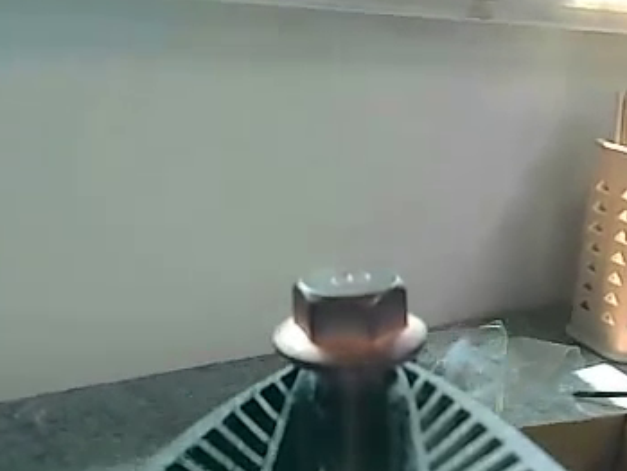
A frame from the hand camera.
The distance separating the bolt seen at <351, 313> and the spot at <33, 452> is roughly 39.7 cm.
When the spot at <618, 322> and the bolt seen at <351, 313> are compared by distance to the camera, the closer is the bolt seen at <351, 313>.
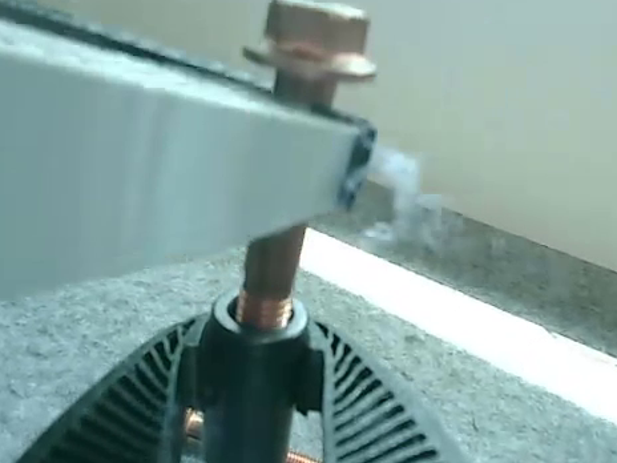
The distance separating the spot at <365, 333> and the black sleeve seen at <246, 395> is roughly 24.4 cm.
When the spot at <451, 41> and the black sleeve seen at <246, 395> are compared by distance to the camera, the closer is the black sleeve seen at <246, 395>.
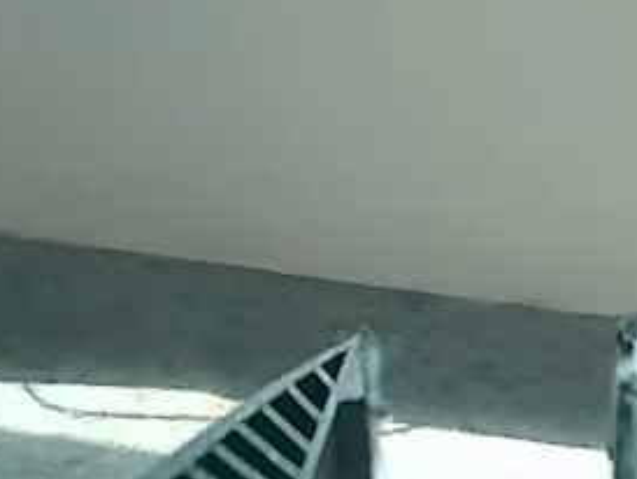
The distance separating the white wall seen at <431, 17> and the spot at <507, 335> is roughly 15.3 cm.
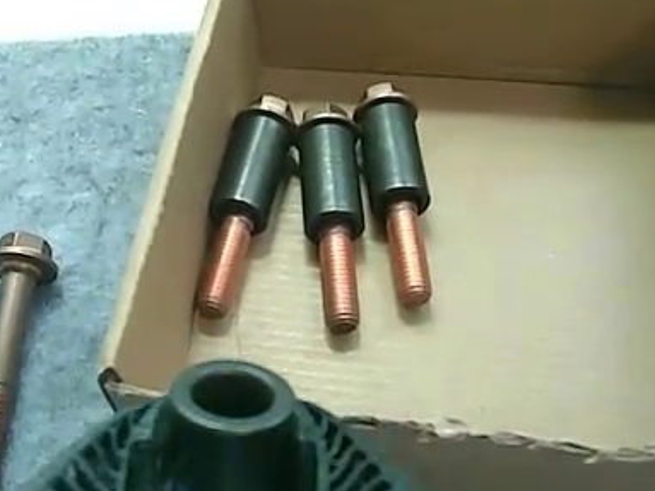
The distance separating the spot at <539, 64> and the box seen at <507, 452> is roughly 15.8 cm.
